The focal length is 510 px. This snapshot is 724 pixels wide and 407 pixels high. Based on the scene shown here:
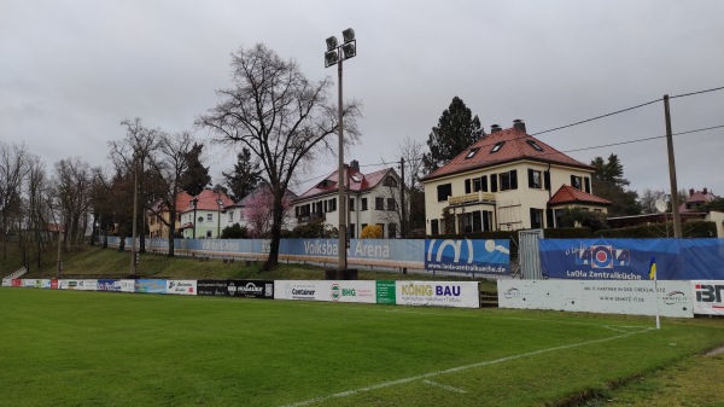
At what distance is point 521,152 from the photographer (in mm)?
42250

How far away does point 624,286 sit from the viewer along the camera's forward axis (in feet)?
60.7

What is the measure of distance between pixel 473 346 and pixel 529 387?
3806 mm

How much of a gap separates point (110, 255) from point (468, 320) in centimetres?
6484

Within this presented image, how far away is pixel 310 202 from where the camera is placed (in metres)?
66.5

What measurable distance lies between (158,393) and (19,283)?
63.9m

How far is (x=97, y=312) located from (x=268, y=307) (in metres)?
6.93

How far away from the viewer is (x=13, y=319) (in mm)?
18219

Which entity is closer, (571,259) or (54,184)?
(571,259)

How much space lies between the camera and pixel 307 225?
51312 millimetres

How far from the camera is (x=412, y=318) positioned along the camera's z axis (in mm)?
17484

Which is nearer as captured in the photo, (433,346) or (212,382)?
(212,382)

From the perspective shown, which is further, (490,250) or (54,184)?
(54,184)

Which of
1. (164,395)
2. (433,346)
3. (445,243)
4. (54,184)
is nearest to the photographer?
(164,395)

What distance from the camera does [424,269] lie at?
30172 mm

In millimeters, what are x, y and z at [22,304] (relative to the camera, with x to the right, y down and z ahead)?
(-16878, 5036, 25406)

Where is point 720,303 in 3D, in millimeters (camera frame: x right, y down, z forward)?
(11749, 3278, 16734)

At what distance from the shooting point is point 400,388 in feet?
25.0

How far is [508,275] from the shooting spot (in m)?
25.9

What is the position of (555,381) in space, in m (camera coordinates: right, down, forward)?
(3.09, 2.83, 8.16)

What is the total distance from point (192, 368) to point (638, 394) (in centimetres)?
728

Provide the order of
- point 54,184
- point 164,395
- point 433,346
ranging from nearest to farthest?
point 164,395 < point 433,346 < point 54,184

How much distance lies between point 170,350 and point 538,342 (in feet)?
27.7
